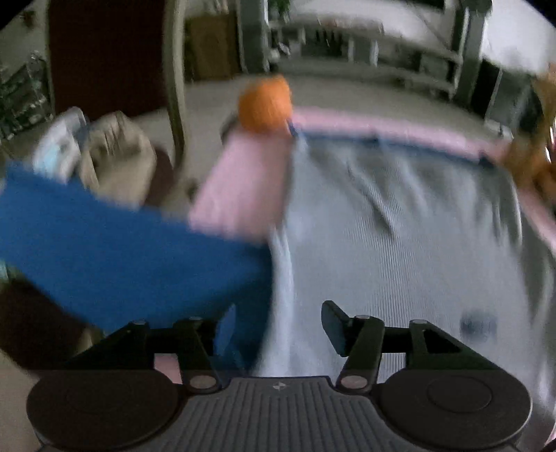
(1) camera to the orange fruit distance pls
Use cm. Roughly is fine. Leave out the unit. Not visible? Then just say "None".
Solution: 38
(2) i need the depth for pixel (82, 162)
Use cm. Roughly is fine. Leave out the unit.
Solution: 24
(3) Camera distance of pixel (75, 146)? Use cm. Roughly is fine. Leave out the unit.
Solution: 21
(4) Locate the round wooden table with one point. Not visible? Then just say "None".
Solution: None
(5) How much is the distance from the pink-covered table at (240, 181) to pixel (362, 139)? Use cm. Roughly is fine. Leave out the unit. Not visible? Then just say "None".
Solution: 22
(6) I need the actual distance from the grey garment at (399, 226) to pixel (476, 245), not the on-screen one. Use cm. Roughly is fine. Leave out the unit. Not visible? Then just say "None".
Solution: 12
